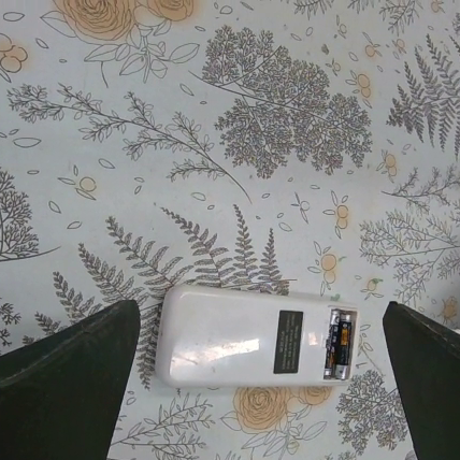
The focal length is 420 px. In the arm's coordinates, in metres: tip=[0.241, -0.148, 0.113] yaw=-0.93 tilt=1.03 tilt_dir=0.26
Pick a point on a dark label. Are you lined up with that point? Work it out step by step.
Dark label: at (287, 355)
Spot straight below the gripper: (182, 301)
Offset right in the picture ≈ 0.064 m
Offset up in the picture ≈ -0.033 m
Picture right, in the arm's axes = (cos(yaw), sin(yaw)) = (cos(-0.93), sin(-0.93)) = (0.598, -0.802)
Picture up, in the arm's axes = (-sin(yaw), cos(yaw)) = (0.802, 0.598)
Move = offset right × picture right + offset up × picture up = 0.064 × (0.598, -0.802) + (-0.033) × (0.802, 0.598) = (0.012, -0.071) m
Goal = tip + move = (0.241, -0.148) + (0.012, -0.071) = (0.253, -0.219) m
Distance to move = √(0.012² + (-0.071)²) = 0.072 m
Lined up (within 0.02 m)? 0.072 ≥ 0.02, so no
